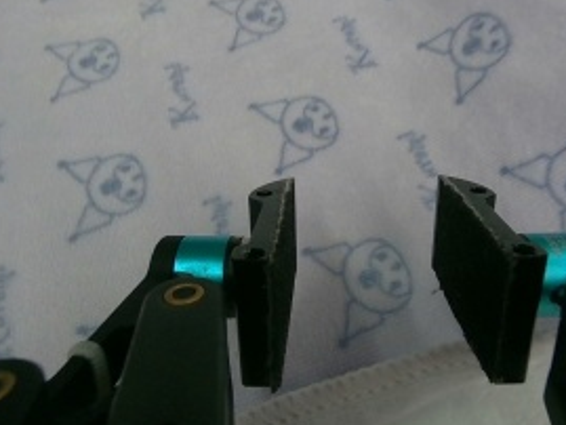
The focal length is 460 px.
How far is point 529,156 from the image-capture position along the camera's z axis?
12.9 cm

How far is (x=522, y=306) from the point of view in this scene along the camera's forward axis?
0.222ft

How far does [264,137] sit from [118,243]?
0.051m

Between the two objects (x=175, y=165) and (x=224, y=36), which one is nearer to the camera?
(x=175, y=165)

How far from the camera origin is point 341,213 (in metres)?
0.127

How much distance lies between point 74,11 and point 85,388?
15.8 cm

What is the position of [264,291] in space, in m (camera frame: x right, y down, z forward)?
(-0.003, 0.012, 0.072)

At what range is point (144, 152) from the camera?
0.143 meters

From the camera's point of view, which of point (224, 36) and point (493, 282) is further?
point (224, 36)

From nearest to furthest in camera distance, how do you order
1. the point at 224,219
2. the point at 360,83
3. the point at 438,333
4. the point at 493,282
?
1. the point at 493,282
2. the point at 438,333
3. the point at 224,219
4. the point at 360,83

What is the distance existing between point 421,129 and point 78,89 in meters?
0.114

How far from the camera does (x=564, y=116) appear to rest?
0.438ft

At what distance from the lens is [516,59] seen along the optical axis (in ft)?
0.476

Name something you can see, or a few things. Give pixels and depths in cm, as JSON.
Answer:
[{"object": "printed cloth", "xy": [358, 158], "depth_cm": 13.4}, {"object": "hem", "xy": [358, 390], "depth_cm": 8.7}]

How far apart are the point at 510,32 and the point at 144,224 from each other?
13.6 cm

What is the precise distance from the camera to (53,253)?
13.1 centimetres

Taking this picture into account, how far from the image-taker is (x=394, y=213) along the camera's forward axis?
126 mm

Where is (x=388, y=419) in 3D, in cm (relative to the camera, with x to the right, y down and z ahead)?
(2.0, 4.0, 8.7)
